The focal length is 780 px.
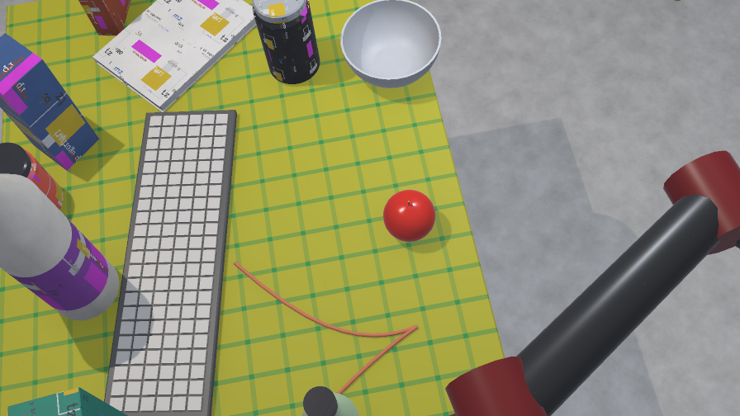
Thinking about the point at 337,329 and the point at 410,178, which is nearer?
the point at 337,329

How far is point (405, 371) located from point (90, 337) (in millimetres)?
402

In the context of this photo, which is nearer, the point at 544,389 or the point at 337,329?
the point at 544,389

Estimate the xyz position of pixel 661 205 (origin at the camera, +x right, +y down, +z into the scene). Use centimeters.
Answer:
(73.4, -0.7, 196.0)

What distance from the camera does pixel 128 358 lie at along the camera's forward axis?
95.6cm

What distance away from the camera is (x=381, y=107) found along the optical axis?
3.656 ft

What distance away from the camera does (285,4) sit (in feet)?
3.322

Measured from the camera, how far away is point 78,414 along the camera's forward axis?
730mm

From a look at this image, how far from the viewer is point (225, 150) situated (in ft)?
3.549

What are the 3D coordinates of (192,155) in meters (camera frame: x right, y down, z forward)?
(-0.245, -0.073, 1.078)

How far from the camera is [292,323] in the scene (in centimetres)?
98.1

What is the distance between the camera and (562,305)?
1.860 meters

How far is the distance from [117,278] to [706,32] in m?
1.821

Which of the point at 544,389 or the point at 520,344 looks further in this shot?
the point at 520,344

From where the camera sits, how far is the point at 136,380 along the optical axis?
37.24 inches

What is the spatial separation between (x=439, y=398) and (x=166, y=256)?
394 mm

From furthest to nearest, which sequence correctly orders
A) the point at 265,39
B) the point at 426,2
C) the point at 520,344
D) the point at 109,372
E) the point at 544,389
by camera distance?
the point at 426,2 > the point at 520,344 > the point at 265,39 > the point at 109,372 > the point at 544,389

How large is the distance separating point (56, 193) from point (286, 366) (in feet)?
1.298

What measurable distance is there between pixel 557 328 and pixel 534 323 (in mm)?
1258

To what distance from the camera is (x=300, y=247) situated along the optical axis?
102.6 cm

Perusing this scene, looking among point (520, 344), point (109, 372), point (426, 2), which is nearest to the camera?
point (109, 372)

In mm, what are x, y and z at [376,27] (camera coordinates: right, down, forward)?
(9, -266, 1149)

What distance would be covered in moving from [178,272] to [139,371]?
132 millimetres
